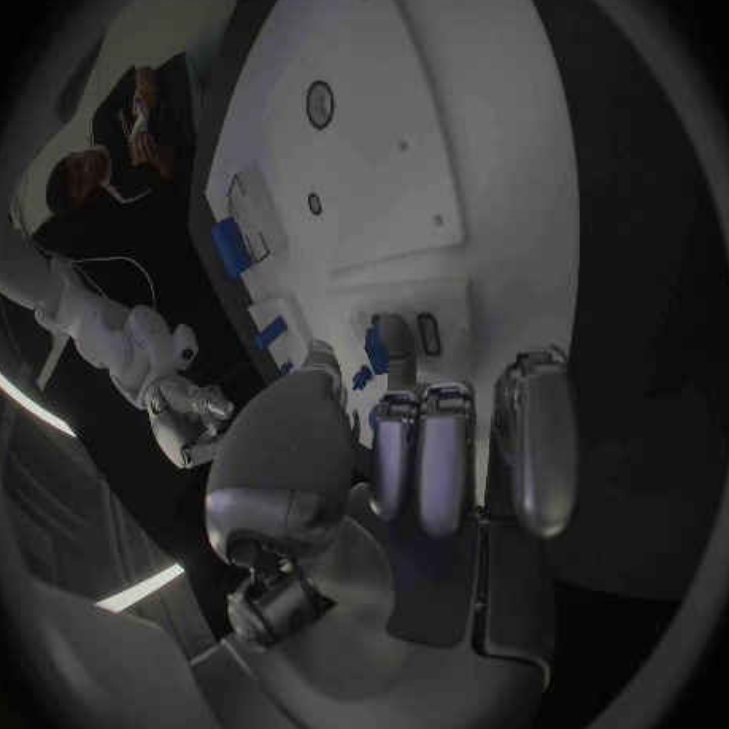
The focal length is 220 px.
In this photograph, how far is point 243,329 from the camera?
49.8 centimetres

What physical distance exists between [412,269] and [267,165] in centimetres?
14.3

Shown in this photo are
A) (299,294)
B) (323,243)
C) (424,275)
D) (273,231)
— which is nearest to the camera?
(424,275)

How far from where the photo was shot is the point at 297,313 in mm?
227

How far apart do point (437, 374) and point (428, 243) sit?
0.069m

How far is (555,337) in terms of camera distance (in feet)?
0.261

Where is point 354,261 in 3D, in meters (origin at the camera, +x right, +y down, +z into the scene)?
(-0.006, -0.053, 0.130)

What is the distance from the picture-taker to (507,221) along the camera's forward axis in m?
0.071

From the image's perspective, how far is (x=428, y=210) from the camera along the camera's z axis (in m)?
0.085

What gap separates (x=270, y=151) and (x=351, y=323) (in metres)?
0.133

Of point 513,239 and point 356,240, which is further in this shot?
point 356,240

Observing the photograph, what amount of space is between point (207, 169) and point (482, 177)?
1.215ft

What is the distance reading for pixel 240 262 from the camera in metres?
0.231

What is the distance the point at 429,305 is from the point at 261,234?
0.494ft

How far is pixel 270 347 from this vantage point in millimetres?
330

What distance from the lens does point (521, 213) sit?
6.5cm

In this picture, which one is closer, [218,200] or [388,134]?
[388,134]

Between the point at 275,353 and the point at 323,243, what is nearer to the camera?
the point at 323,243

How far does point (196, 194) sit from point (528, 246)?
1.699 feet

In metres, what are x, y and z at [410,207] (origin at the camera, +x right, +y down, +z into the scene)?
(0.021, -0.059, 0.089)

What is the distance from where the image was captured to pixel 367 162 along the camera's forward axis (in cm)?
8.8

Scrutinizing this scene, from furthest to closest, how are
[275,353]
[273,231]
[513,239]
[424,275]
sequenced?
1. [275,353]
2. [273,231]
3. [424,275]
4. [513,239]

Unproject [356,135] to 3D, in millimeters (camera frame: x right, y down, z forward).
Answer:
(-4, -90, 82)
